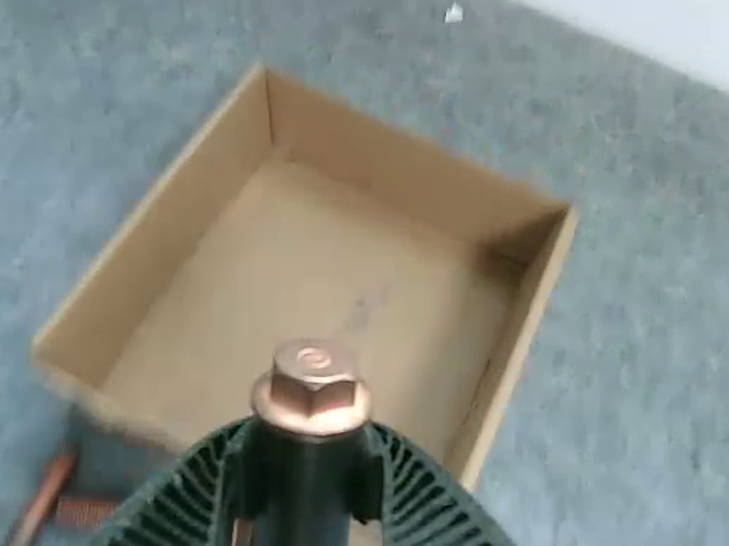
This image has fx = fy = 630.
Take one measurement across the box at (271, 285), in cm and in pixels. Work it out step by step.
Actual span: about 15.3 cm
Endpoints: (127, 220), (510, 394)
Apparent span = sqrt((510 - 127)^2 + (394 - 220)^2) = 421 px
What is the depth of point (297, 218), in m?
0.307
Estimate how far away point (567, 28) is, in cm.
38.0
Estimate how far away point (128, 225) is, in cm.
23.6
